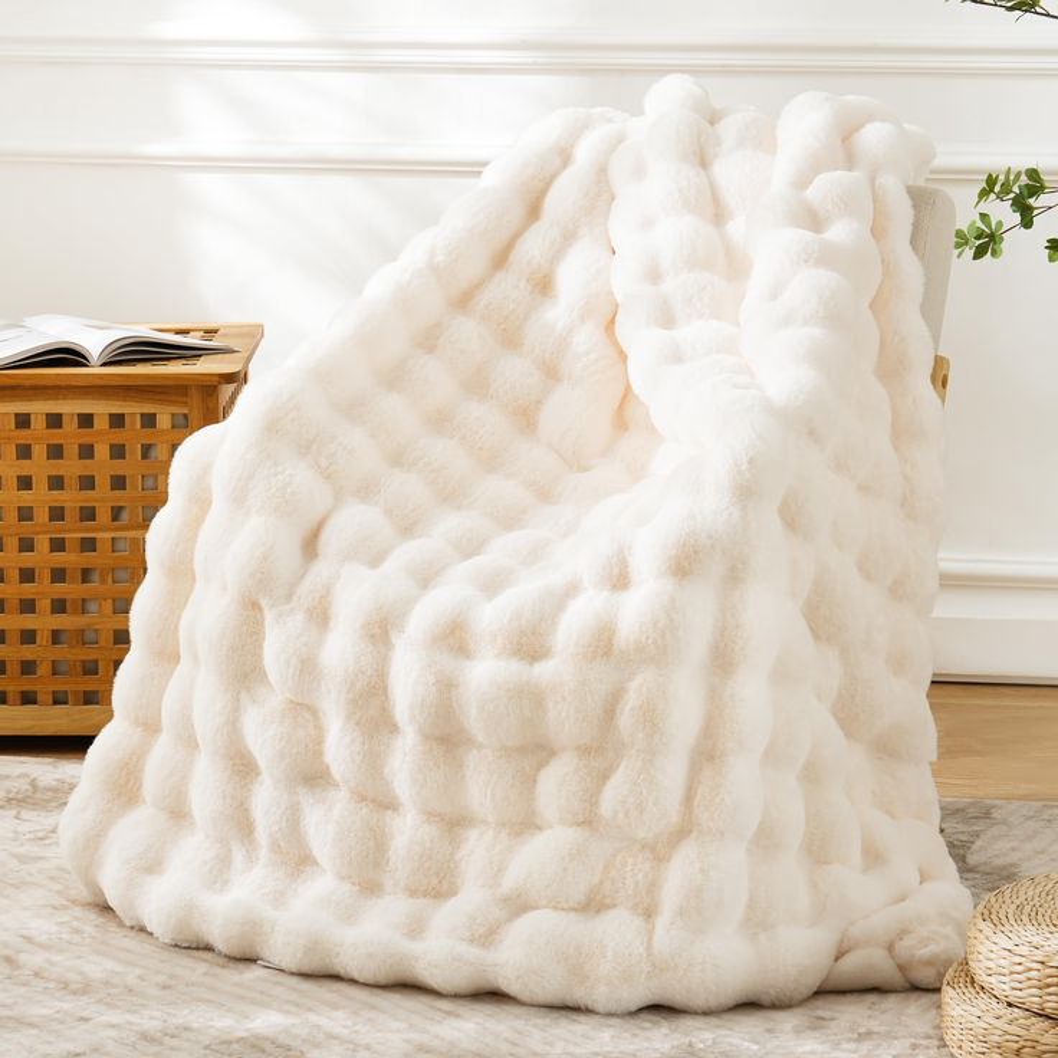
<question>Give the depth of the white faux fur blanket relative to the camera.
a) 8 feet b) 16 feet c) 31 feet</question>
<answer>a</answer>
<question>Is the spot at column 434, row 820 further away from the camera than the spot at column 1002, row 598?
a) No b) Yes</question>
<answer>a</answer>
<question>Tell me how far into the scene the spot at column 831, row 837 sits, measured from the camera.
a) 2 feet b) 17 feet c) 4 feet d) 8 feet</question>
<answer>d</answer>
<question>distance from the spot at column 434, row 820 to the spot at column 1002, row 598?
a) 2 feet b) 4 feet c) 3 feet d) 7 feet</question>
<answer>b</answer>
